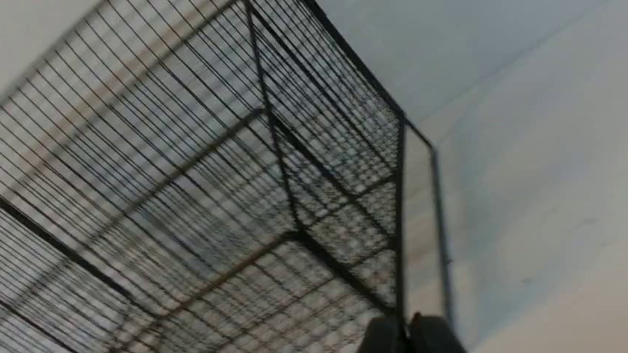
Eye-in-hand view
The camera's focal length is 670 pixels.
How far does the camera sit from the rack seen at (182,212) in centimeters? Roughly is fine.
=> 70
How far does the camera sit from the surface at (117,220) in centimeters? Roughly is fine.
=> 71
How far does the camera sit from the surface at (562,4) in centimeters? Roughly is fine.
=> 53
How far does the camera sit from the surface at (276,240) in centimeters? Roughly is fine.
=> 33
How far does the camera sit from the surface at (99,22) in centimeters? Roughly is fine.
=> 60
